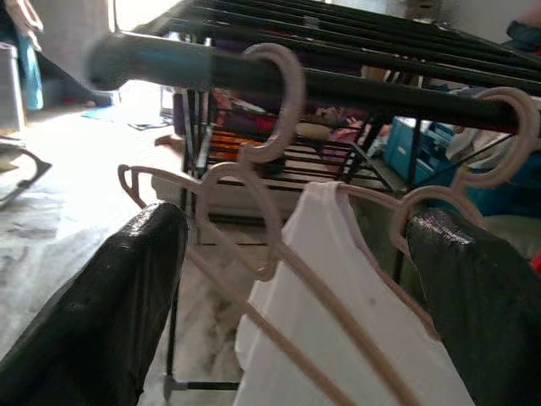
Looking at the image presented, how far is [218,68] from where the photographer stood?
19.7cm

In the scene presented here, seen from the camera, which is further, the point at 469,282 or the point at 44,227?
the point at 44,227

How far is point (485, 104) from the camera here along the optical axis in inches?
10.05

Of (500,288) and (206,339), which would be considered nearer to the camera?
(500,288)

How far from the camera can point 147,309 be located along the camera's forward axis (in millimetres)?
72

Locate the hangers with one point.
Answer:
[254,178]

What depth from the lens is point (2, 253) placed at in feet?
3.792

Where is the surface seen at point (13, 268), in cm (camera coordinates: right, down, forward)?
(-83.2, 21.9, 110.4)

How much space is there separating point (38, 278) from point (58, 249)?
14.5cm

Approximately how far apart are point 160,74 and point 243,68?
1.87 inches

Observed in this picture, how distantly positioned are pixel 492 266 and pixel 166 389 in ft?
3.064

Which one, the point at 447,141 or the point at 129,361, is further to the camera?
the point at 447,141

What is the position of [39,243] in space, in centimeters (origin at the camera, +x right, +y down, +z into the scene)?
(-83.5, 15.3, 122.9)

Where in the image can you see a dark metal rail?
[355,85]

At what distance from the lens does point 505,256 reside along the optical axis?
0.229ft

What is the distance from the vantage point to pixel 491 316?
66mm

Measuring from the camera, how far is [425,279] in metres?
0.090

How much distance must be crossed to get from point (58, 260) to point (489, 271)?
1.357 meters

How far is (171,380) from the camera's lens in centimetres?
82.2
